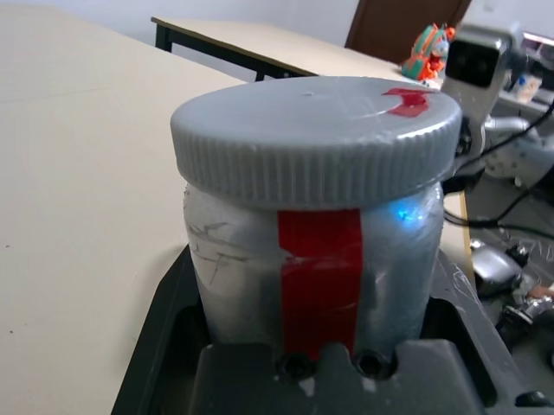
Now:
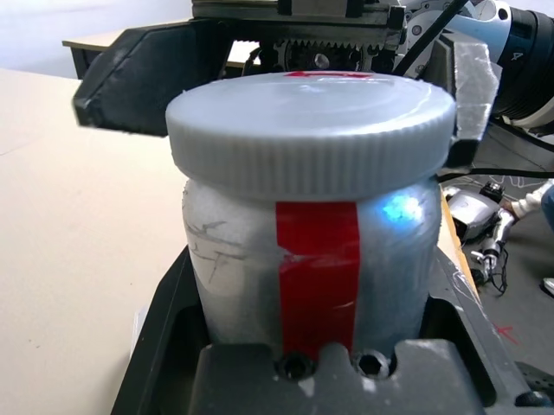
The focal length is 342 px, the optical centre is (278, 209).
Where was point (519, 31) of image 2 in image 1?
out of view
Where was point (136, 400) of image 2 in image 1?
on the gripper
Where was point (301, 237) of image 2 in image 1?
moved
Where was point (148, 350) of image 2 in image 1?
on the gripper
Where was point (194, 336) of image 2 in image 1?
on the gripper
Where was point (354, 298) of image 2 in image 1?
on the gripper
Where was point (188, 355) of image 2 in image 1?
on the gripper
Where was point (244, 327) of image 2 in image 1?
on the gripper
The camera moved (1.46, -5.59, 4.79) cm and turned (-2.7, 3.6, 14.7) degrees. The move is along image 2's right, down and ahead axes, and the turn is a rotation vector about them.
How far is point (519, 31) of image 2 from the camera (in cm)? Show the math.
In image 1: out of view, so can't triangulate
Depth ≈ 19.1 cm
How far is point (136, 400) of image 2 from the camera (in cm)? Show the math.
In image 1: it moves with the camera, so can't triangulate
Depth ≈ 6.2 cm
